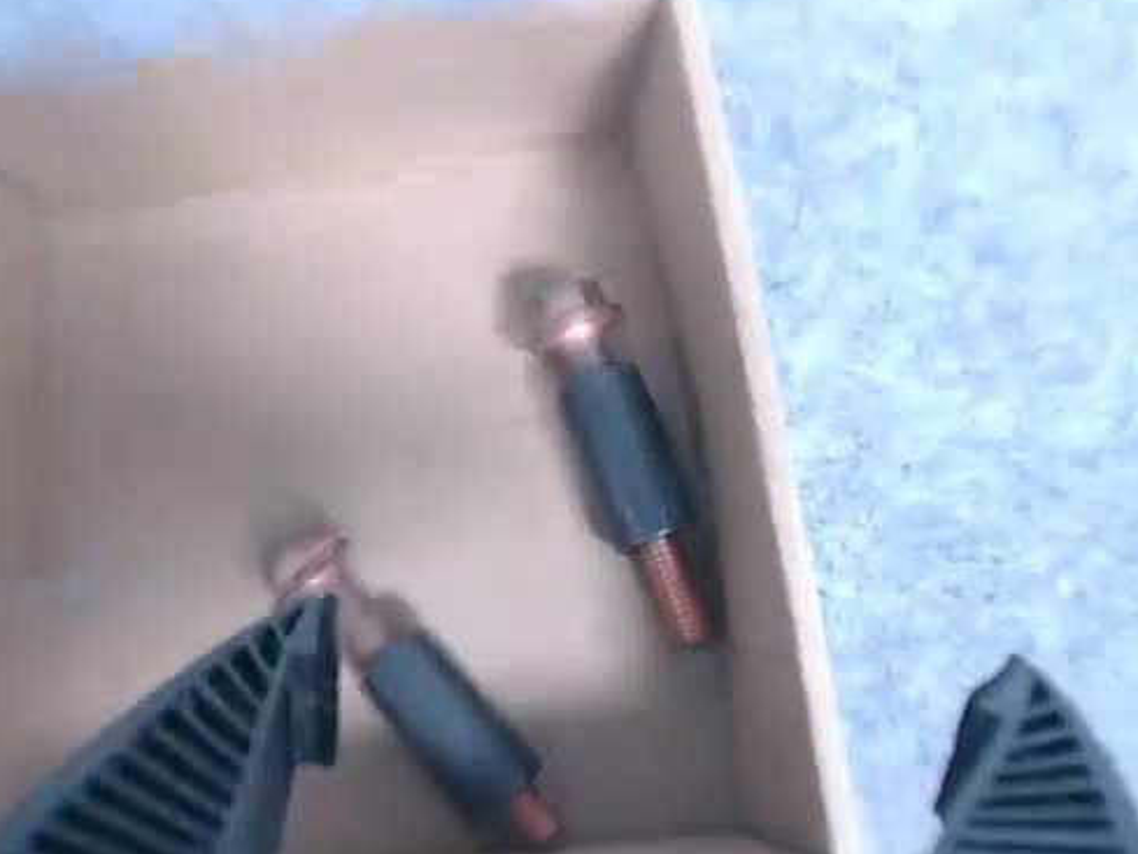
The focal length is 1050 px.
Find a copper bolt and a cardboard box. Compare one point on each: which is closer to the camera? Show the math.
Copper bolt: pixel (664, 559), depth ≈ 20.4 cm
Cardboard box: pixel (194, 292), depth ≈ 23.9 cm
Comparison: 20.4 < 23.9
Answer: copper bolt
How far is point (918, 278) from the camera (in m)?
0.225
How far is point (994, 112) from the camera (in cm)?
23.1
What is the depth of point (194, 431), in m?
0.231
